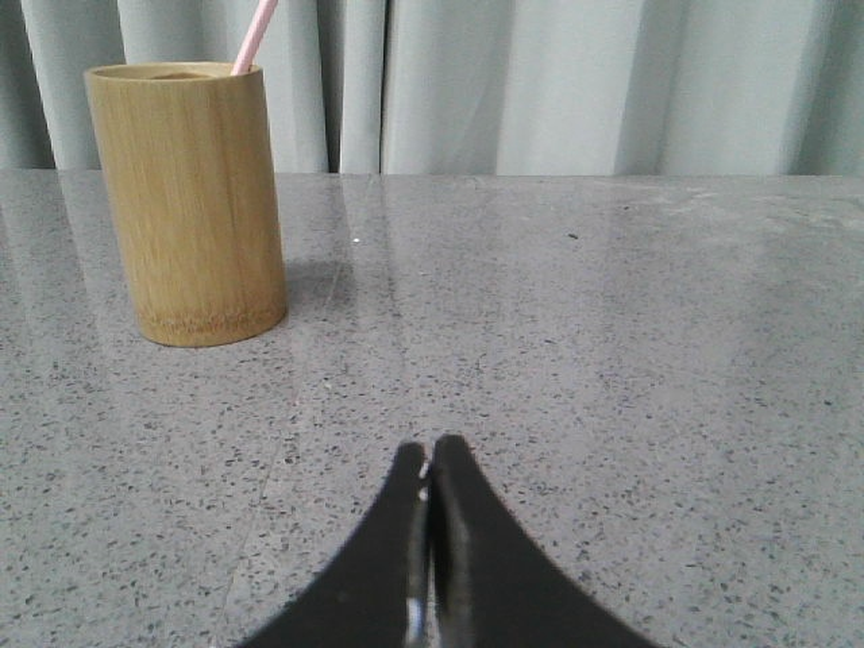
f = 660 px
Question: What length does the holder have?
Answer: about 14.3 centimetres

Question: How far would I have to move to get from the chopstick at pixel x=254, y=35 to the holder at pixel x=191, y=203 in a straight line?
Answer: about 9.6 centimetres

